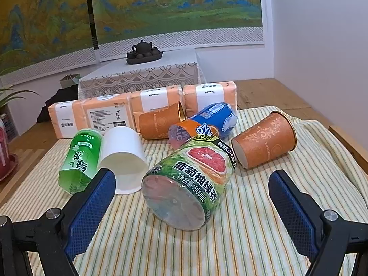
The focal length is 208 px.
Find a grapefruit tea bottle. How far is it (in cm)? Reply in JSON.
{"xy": [190, 183], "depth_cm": 18.5}
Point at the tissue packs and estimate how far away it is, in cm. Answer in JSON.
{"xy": [157, 99], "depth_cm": 42.9}
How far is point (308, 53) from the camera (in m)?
1.153
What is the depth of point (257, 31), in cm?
164.4
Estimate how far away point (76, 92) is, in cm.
128.6
